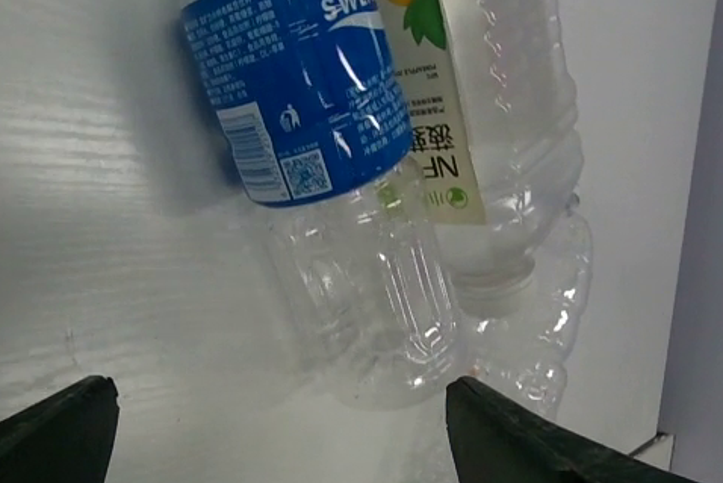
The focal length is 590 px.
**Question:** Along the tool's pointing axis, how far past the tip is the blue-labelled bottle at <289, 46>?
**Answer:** ~3.5 in

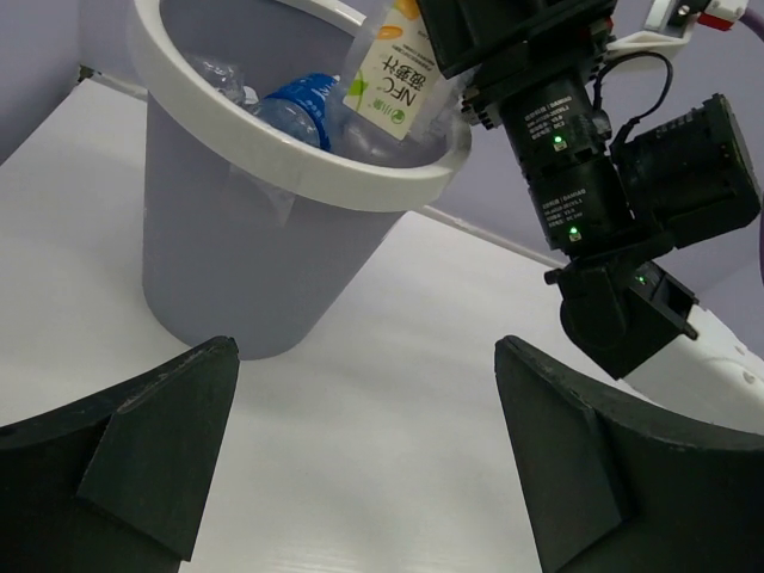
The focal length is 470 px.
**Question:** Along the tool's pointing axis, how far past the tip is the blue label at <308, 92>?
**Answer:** ~10.6 in

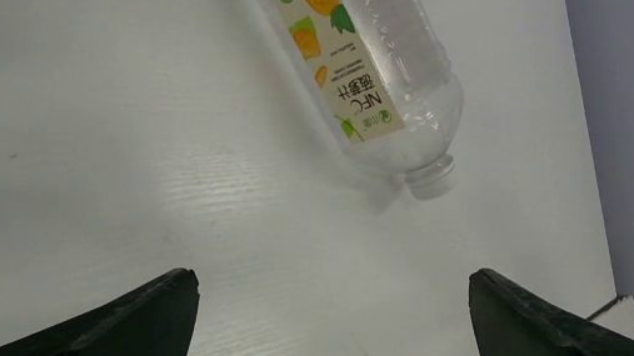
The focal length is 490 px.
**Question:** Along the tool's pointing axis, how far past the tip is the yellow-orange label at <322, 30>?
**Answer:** ~8.0 in

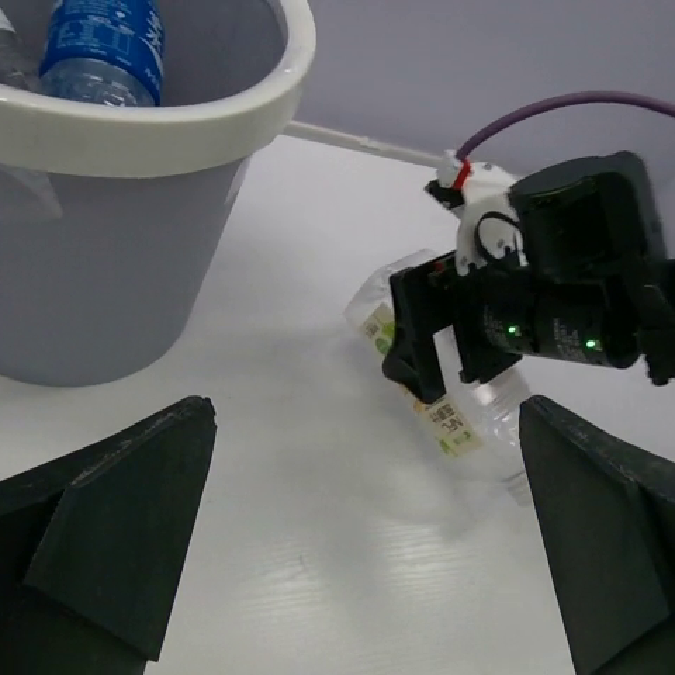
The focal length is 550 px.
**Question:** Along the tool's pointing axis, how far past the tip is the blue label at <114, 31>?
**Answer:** ~9.6 in

